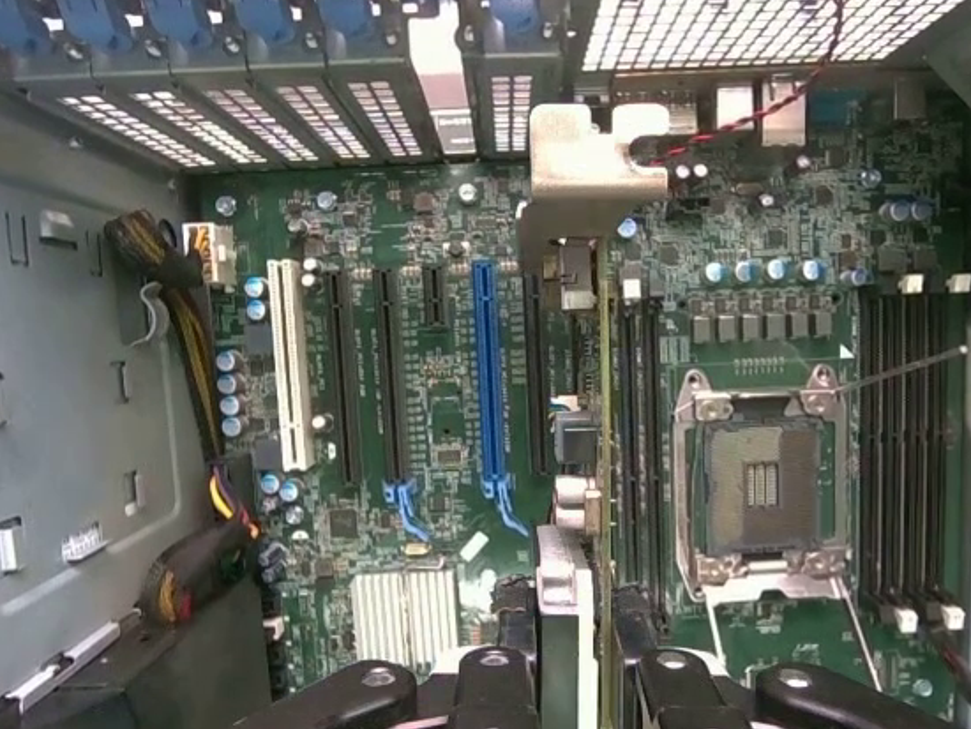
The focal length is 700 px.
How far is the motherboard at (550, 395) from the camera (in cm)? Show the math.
Physical span ≈ 31.9 cm
Opposite edges: (219, 389), (960, 404)
Span in pixels = √((960 − 219)² + (404 − 389)²) = 741 px
Distance = focal length × physical span / span in pixels = 700 × 31.9 / 741 = 30.1 cm
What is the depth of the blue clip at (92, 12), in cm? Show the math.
Physical span ≈ 1.4 cm
Opposite edges: (64, 24), (118, 2)
Span in pixels = √((118 − 64)² + (24 − 2)²) = 58 px
Distance = focal length × physical span / span in pixels = 700 × 1.4 / 58 = 16.9 cm
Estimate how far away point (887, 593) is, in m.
0.30
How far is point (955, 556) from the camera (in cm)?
30.8
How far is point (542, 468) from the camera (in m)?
0.30
